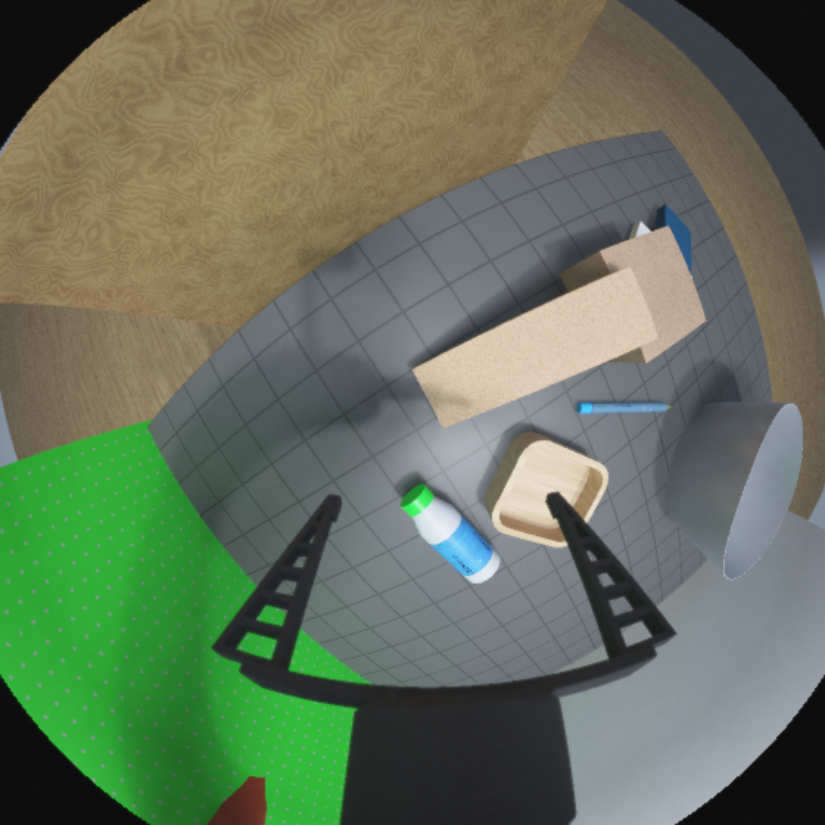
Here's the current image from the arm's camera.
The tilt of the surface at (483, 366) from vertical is 66 deg.
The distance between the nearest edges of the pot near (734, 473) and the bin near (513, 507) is 0.131 m.
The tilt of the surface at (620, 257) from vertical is 90 deg.
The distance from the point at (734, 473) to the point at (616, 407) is 0.159 m.
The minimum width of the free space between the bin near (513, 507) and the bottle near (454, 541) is 0.019 m.
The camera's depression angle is 81 deg.
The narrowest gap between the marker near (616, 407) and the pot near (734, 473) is 0.049 m.
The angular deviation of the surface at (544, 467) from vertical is 90 deg.
